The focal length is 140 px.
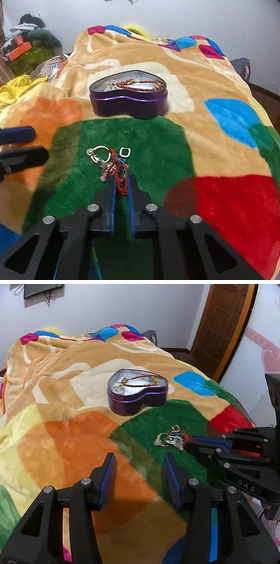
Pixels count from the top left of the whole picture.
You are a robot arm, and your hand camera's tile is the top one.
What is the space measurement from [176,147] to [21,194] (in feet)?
0.524

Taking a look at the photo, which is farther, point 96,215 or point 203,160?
point 203,160

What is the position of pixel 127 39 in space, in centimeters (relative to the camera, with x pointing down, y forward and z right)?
(-42.3, 48.8, -3.7)

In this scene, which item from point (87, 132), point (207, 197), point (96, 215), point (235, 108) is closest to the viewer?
point (96, 215)

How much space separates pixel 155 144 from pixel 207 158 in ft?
0.172

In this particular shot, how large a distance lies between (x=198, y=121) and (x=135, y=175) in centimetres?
10.1

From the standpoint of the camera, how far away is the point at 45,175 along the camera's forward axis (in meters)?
0.115

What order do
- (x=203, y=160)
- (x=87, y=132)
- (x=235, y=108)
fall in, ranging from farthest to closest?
(x=235, y=108), (x=87, y=132), (x=203, y=160)

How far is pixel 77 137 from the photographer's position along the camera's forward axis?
0.505ft

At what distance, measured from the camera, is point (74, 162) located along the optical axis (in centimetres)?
13.2

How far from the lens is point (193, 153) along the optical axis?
128mm

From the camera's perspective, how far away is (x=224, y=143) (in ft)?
0.441

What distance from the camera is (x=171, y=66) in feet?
0.864

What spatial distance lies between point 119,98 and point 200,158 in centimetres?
10.9

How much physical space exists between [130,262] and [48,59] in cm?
194.0

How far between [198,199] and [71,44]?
6.097 ft

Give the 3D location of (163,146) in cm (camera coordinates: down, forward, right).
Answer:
(0.6, 13.8, 2.3)

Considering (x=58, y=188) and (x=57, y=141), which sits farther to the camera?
(x=57, y=141)

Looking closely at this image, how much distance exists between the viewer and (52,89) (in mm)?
193

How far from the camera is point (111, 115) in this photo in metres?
0.175

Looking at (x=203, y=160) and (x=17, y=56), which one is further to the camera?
(x=17, y=56)

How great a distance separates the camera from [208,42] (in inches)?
20.79

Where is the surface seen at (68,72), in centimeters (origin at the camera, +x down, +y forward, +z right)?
(-15.5, 26.7, -15.4)
